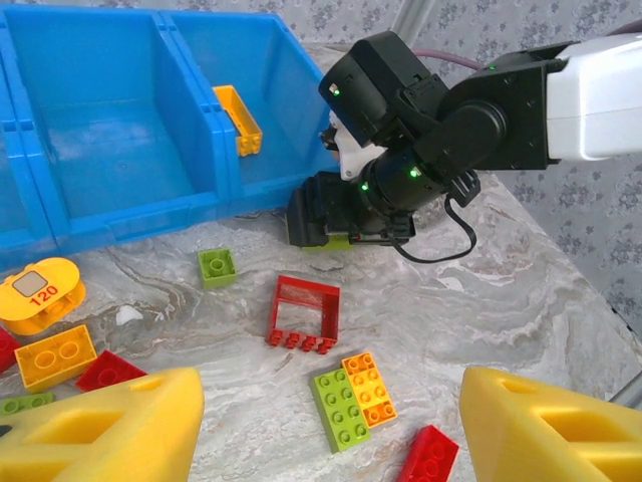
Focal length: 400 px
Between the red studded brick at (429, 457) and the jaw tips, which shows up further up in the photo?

The jaw tips are further up in the photo.

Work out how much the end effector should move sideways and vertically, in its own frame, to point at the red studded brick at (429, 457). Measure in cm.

The sideways and vertical offset from the gripper's axis to the red studded brick at (429, 457) is 8.7 cm to the right and 24.3 cm down.

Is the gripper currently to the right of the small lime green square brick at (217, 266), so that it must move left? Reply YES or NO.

YES

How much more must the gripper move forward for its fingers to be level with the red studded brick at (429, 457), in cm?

That'd be 15.7 cm.

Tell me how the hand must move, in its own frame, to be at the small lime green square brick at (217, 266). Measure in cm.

Move the gripper 11.2 cm to the left, 11.9 cm down and 27.2 cm forward.

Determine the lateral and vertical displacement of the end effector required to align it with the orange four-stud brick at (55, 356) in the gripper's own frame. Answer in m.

The alignment correction needed for the orange four-stud brick at (55, 356) in the tool frame is 0.209 m to the left and 0.135 m down.

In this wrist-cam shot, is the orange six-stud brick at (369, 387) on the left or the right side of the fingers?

Going by the photo, right.

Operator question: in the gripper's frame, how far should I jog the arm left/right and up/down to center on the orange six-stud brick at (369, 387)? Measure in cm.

Aligning the claw with the orange six-stud brick at (369, 387) in the tool frame takes 3.7 cm to the right and 20.6 cm down.

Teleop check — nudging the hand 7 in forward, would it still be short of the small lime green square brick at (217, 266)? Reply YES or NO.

YES

